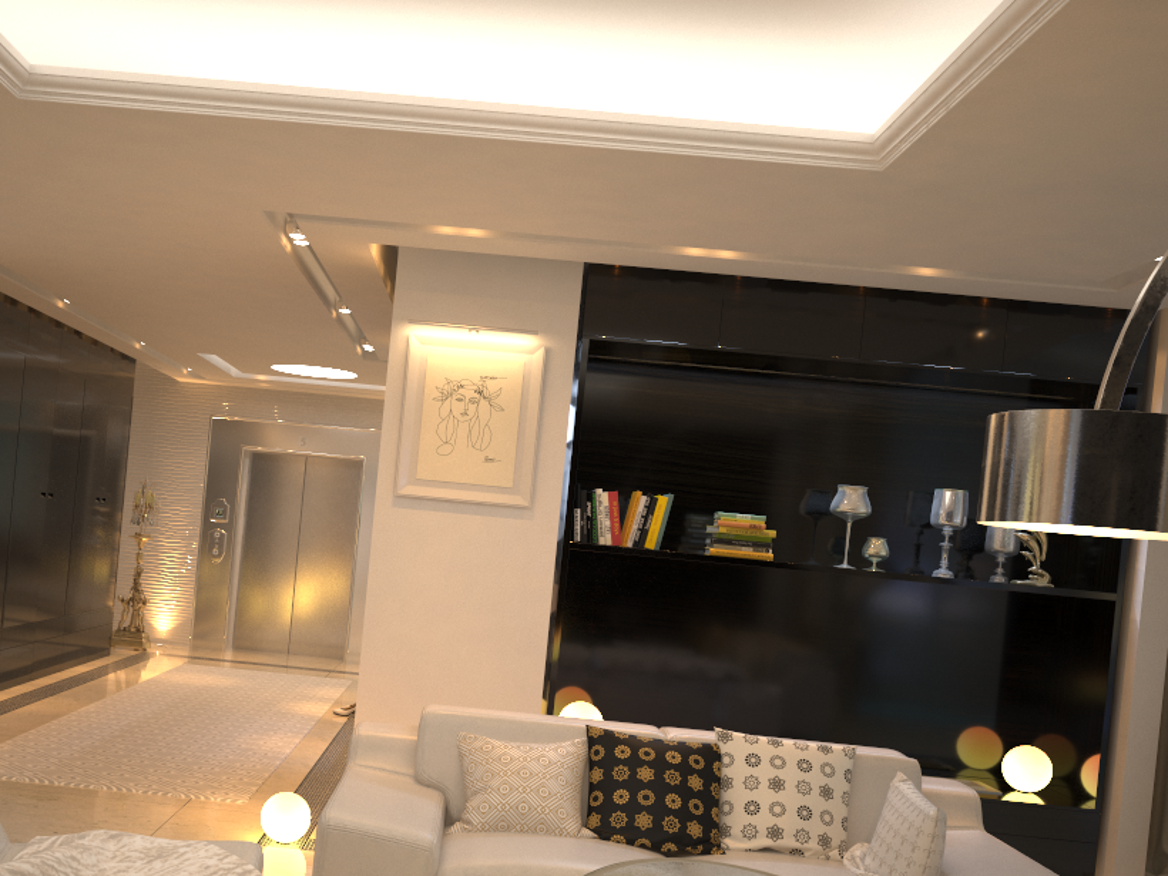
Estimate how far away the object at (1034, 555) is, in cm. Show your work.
Edges: (1032, 531), (1032, 585)
True size ≈ 24.3 cm
Size in pixels = 585 − 531 = 54 px
Focal length ≈ 1260 px
Distance from the camera = focal length × true size / size in pixels = 1260 × 24.3 / 54 = 567.0 cm
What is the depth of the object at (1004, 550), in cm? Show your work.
Edges: (1002, 527), (1002, 582)
True size ≈ 26.1 cm
Size in pixels = 582 − 527 = 55 px
Distance from the camera = focal length × true size / size in pixels = 1260 × 26.1 / 55 = 597.9 cm
